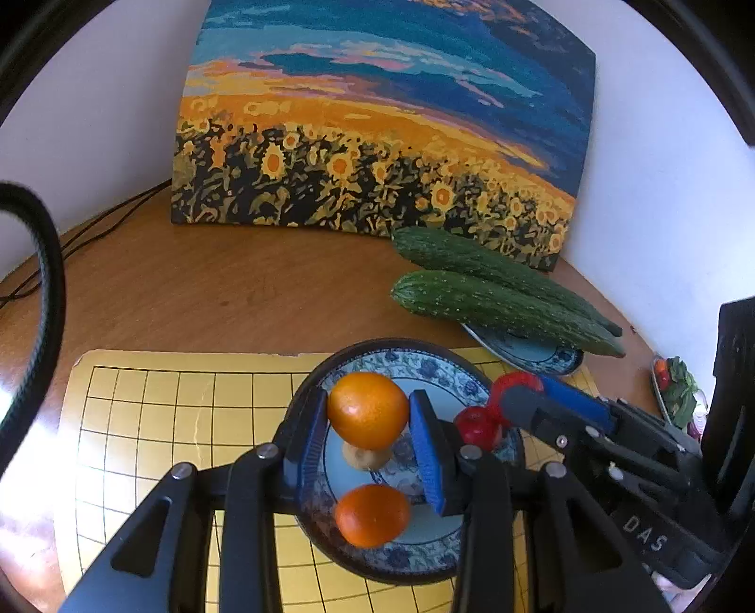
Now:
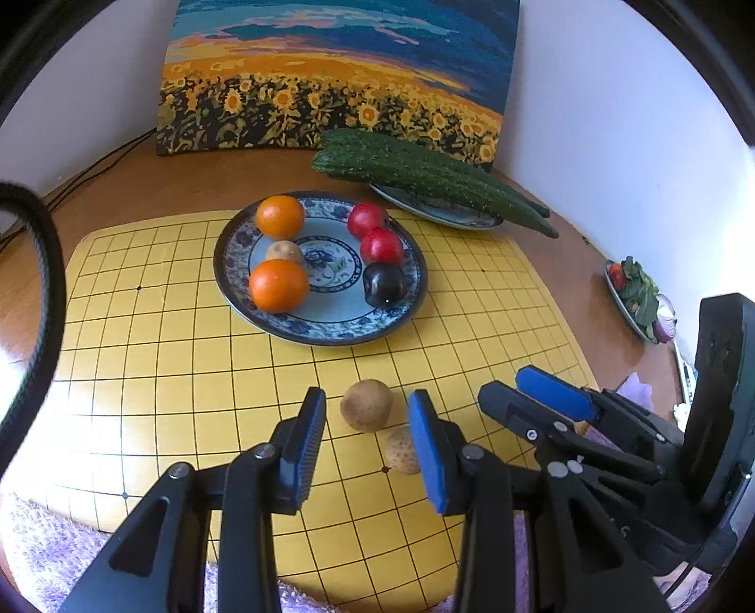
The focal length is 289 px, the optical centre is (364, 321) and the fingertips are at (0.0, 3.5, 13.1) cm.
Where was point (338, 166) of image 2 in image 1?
[430, 304]
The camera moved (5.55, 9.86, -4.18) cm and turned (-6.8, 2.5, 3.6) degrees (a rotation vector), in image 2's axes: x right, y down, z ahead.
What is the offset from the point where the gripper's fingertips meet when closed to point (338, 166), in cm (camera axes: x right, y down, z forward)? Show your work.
Match in image 1: (430, 304)
Lens distortion: too large to triangulate
Depth ≈ 22.2 cm
Right of the camera ≈ -2.3 cm
Down from the camera ≈ -13.3 cm
From the fingertips = (right, down, depth) - fingertips = (-2.3, -13.3, 22.2) - (0.0, 3.5, 13.1) = (-2.3, -16.8, 9.1) cm
If I closed now, would that point be between the fingertips? no
